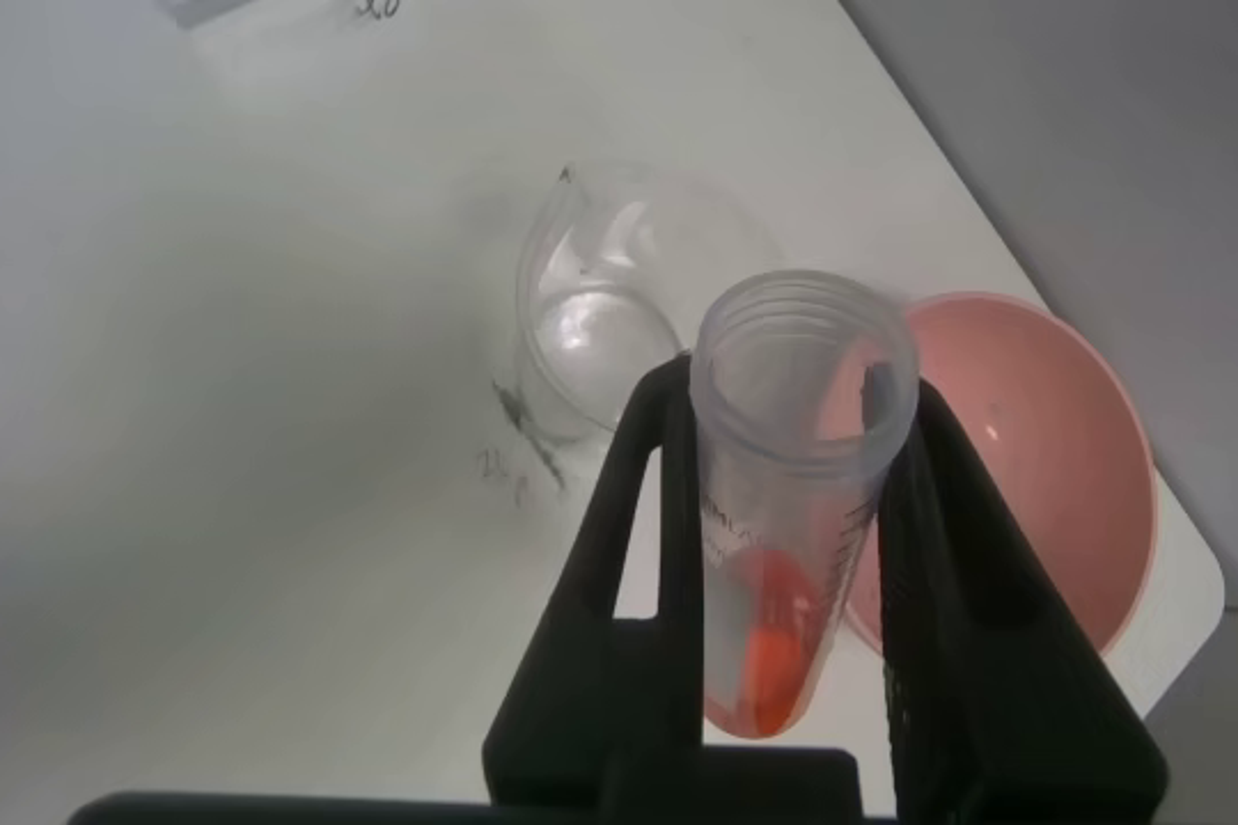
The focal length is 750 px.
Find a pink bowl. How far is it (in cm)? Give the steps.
Pixel: (1030, 388)
Opposite edges: (967, 293), (1145, 576)
Size in pixels = √((1145 - 967)² + (576 - 293)²) = 334 px
Real size ≈ 13.0 cm
Depth = focal length · real size / size in pixels = 750 · 13.0 / 334 = 29.2 cm
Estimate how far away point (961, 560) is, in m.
0.09
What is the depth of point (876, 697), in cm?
32.4
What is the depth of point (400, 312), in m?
0.28
